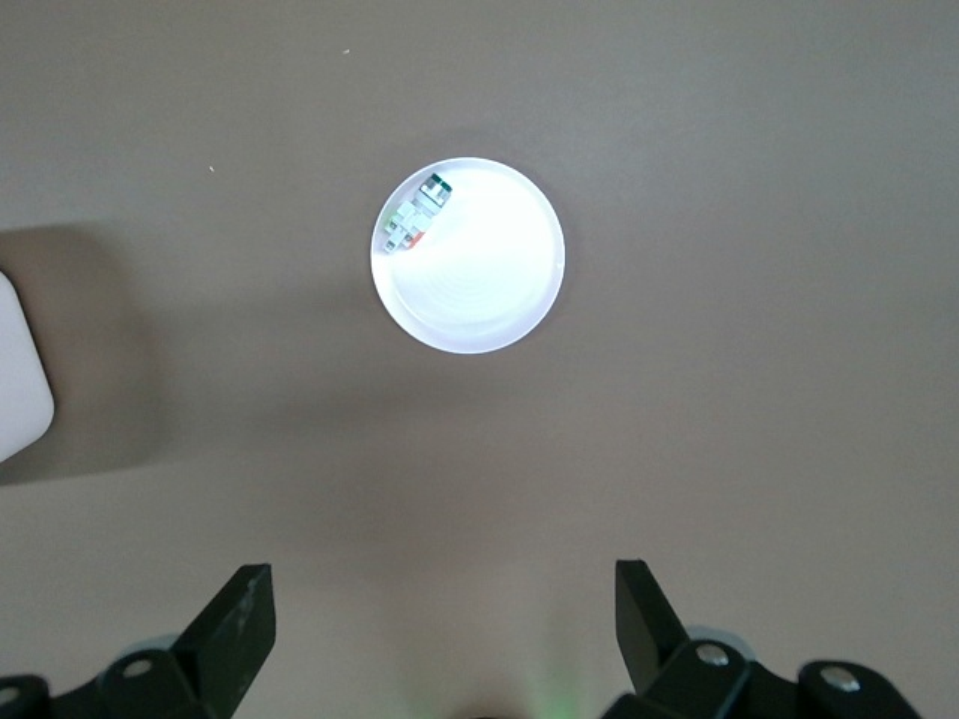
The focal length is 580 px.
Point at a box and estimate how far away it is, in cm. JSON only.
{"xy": [20, 376], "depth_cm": 54.7}
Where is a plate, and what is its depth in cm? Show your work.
Pixel: (489, 279)
Endpoints: (468, 158), (468, 354)
Span in the image = 354 - 158 = 196 px
Actual span: about 18.6 cm
Distance = focal length * actual span / span in the image = 580 * 18.6 / 196 = 55.0 cm
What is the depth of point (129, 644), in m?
0.678
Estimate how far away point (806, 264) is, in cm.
56.9
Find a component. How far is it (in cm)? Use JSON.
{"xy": [418, 208], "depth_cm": 52.6}
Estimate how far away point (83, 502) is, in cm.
63.2
